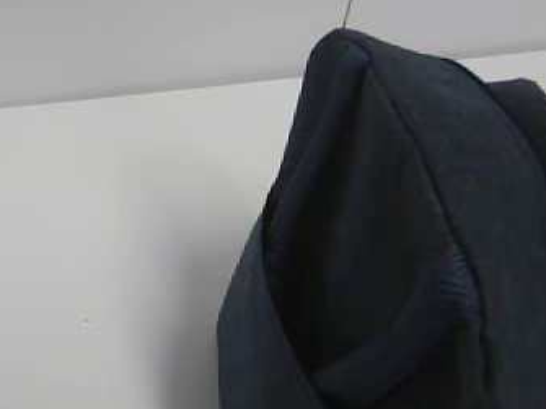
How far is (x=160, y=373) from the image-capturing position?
1.303 ft

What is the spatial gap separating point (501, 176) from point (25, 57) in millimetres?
363

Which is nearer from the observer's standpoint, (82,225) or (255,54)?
(82,225)

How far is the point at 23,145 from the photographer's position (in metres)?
0.510

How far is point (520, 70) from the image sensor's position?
0.735m

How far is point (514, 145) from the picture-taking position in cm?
26.0

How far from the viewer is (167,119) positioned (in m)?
0.566

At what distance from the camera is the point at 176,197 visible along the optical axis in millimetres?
505

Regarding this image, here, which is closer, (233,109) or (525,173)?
(525,173)

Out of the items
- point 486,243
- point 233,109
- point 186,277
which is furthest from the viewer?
point 233,109

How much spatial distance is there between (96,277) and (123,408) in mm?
87

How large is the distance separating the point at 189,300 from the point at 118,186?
10.2 cm

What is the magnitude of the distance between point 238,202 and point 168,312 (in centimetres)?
10.8

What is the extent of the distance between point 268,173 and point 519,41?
33.5 centimetres

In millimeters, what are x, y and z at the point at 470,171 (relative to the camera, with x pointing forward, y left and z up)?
(243, -57, 9)

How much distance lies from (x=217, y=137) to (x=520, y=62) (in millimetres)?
327

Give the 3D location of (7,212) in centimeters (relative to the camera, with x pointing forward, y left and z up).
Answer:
(46.1, 15.6, -0.5)

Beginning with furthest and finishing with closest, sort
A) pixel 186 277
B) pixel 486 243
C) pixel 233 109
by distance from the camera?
pixel 233 109 → pixel 186 277 → pixel 486 243

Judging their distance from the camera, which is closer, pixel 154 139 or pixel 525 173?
pixel 525 173

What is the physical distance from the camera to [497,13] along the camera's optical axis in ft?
2.361

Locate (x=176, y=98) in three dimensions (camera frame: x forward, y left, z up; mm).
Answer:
(590, 71, 78)

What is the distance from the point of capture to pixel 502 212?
0.237 m

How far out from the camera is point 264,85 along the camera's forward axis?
63.0 cm
